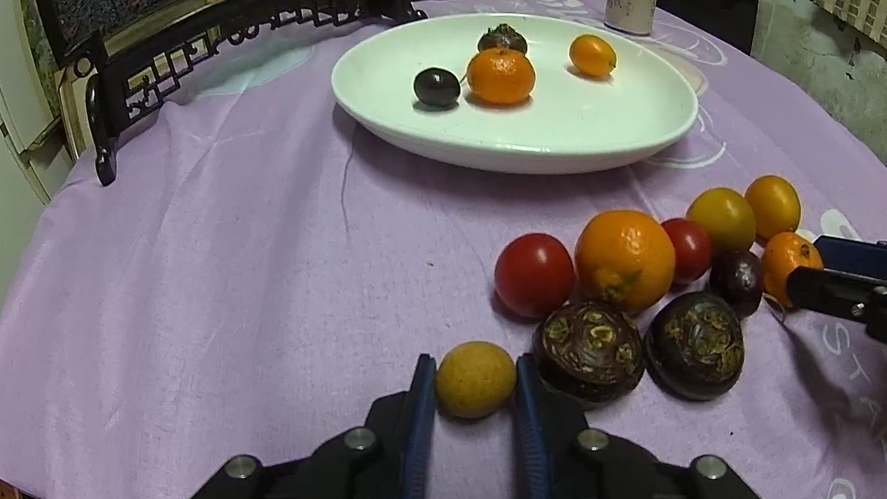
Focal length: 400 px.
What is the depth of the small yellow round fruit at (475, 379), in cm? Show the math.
True span ≈ 2.5 cm
Edges: (475, 340), (475, 420)
Apparent span = 420 - 340 = 80 px
Distance from the camera = focal length × true span / apparent span = 400 × 2.5 / 80 = 12.5 cm
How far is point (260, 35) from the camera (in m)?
0.336
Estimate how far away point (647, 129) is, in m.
0.236
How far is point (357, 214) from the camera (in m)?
0.190
